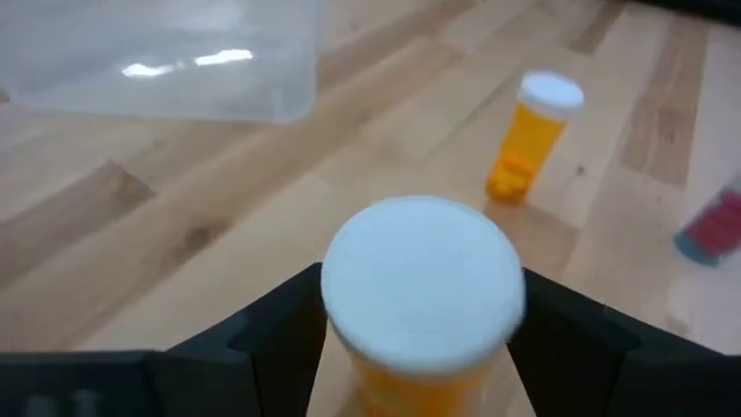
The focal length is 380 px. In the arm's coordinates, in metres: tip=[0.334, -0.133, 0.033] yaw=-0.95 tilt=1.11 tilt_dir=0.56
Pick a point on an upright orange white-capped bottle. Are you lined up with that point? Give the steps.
Upright orange white-capped bottle: pixel (423, 304)
Spot straight below the gripper: (408, 277)
Offset right in the image ~ -0.002 m
Offset up in the image ~ -0.021 m
Image right, in the arm's axes = (cos(yaw), sin(yaw)) = (cos(-0.95), sin(-0.95)) = (0.582, -0.813)
Image up, in the arm's axes = (-sin(yaw), cos(yaw)) = (0.813, 0.582)
Move = offset right * image right + offset up * image up = -0.002 * (0.582, -0.813) + (-0.021) * (0.813, 0.582) = (-0.018, -0.011) m
Goal = tip + move = (0.334, -0.133) + (-0.018, -0.011) = (0.316, -0.144) m
Length of the move = sqrt((-0.018)**2 + (-0.011)**2) = 0.021 m
Lined up (within 0.02 m)? 0.021 >= 0.02, so no
